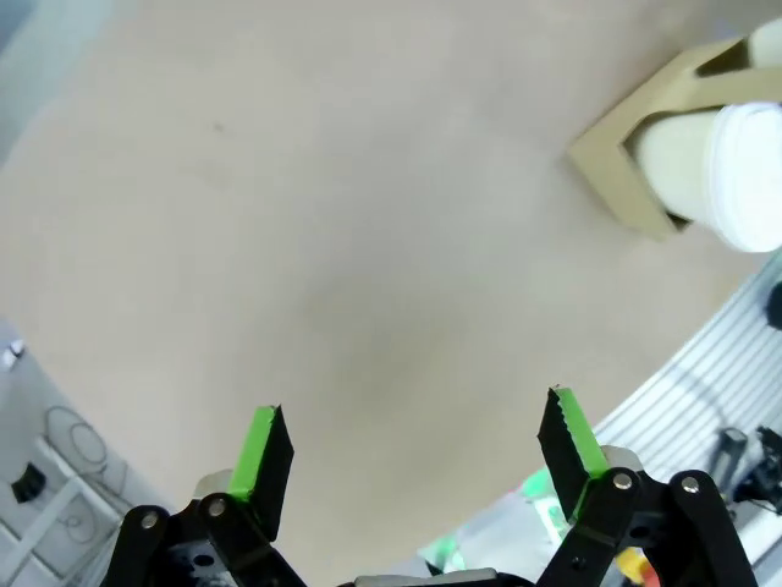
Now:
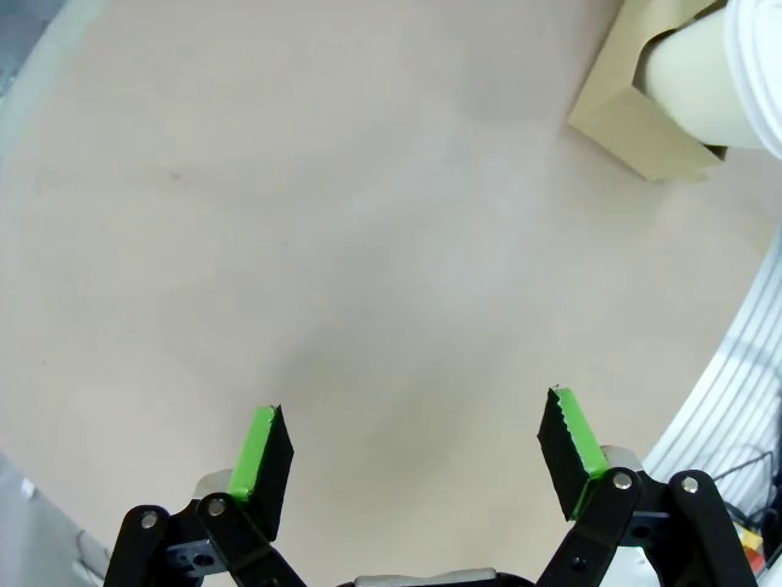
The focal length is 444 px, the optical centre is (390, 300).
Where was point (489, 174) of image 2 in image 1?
[482, 184]
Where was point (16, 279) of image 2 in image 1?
[52, 178]
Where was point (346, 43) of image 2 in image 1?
[389, 39]
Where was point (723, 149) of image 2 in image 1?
[685, 222]
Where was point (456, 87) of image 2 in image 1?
[475, 102]
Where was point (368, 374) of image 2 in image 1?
[340, 325]
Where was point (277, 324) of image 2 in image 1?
[276, 267]
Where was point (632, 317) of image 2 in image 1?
[574, 334]
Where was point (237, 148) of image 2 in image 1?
[273, 111]
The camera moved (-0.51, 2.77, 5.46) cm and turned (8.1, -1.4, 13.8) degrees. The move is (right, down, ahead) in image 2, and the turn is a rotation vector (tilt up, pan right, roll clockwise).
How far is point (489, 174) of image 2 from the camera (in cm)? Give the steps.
In image 1: (482, 184)
Lens distortion: small
Corrected for the turn = (482, 184) rotated by (-8.1, 1.4, -13.8) degrees = (468, 229)
Parallax in y = 229 - 174 = 55 px
Pixels from centre = 229 - 300 = -71 px
Depth = (focal length * move down - pixels from centre * move ahead) / parallax = (444 * 2.77 - (-71) * 5.46) / 55 = (1229.88 - (-387.66)) / 55 = 1617.54 / 55 = 29.4 cm
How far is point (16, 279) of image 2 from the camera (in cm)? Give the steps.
In image 1: (52, 178)
Lens distortion: too large to triangulate
Estimated depth ~ 28.2 cm
